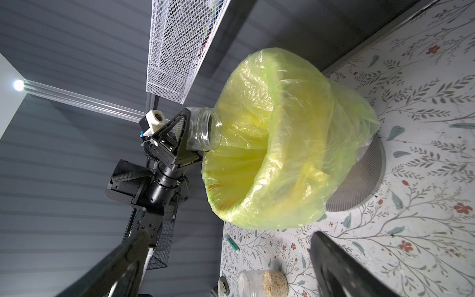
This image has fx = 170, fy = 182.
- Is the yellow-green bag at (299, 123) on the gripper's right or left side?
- Right
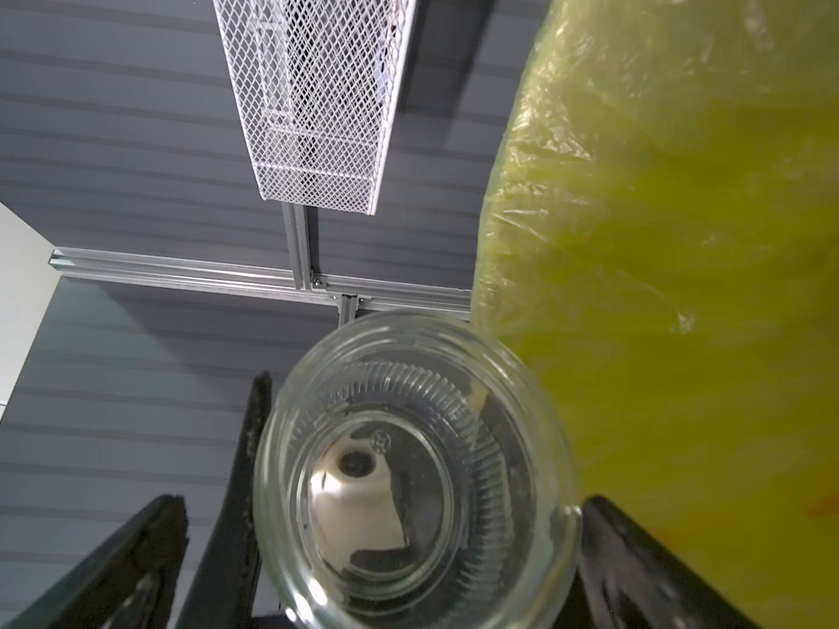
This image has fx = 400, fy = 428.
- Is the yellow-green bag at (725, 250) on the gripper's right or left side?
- Right
